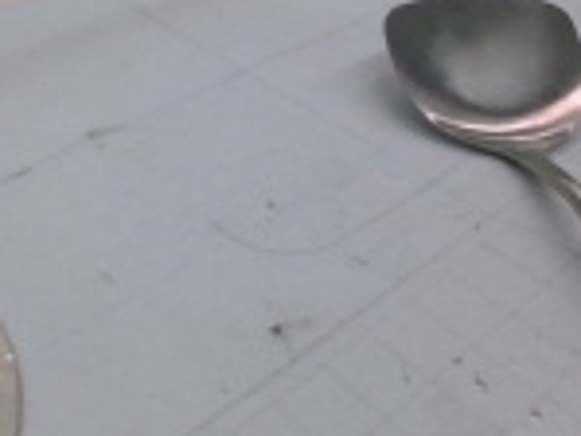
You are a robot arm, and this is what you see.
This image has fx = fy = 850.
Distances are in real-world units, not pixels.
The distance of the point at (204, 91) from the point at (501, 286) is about 14.7 cm.
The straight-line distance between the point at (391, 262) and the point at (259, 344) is 5.7 cm.
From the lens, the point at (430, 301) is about 26.9 cm away.
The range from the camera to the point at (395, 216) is 29.9 cm.
